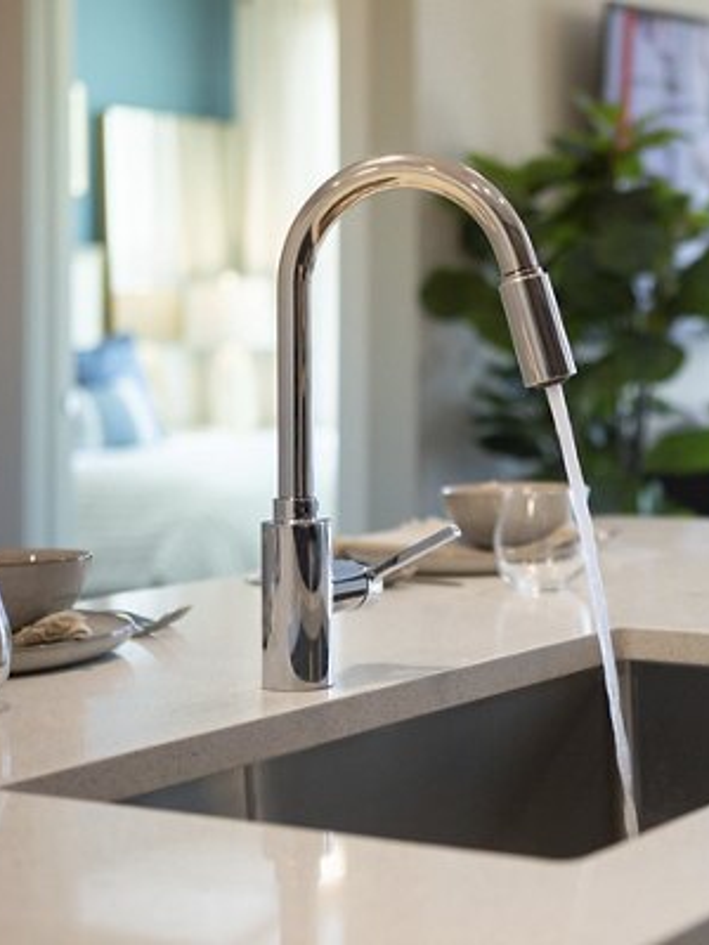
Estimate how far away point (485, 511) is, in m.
2.217
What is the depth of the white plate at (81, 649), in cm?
156.2
